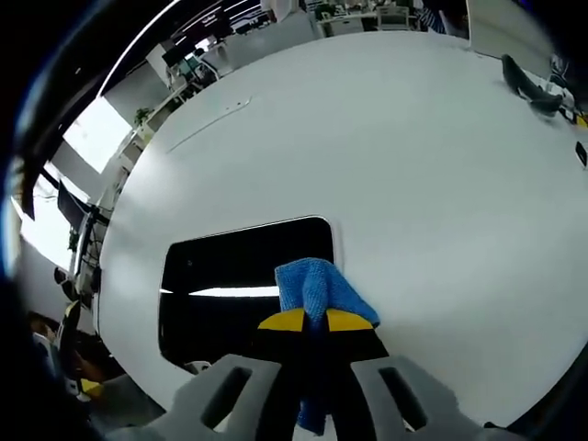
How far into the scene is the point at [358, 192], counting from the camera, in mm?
about 166 millimetres
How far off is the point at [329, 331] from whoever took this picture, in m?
about 0.081 metres
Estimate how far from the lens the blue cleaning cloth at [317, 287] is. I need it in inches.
about 4.3 inches
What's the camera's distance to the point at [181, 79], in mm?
about 2185 millimetres
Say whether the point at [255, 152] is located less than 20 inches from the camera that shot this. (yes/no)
yes
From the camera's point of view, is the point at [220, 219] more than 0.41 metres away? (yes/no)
no
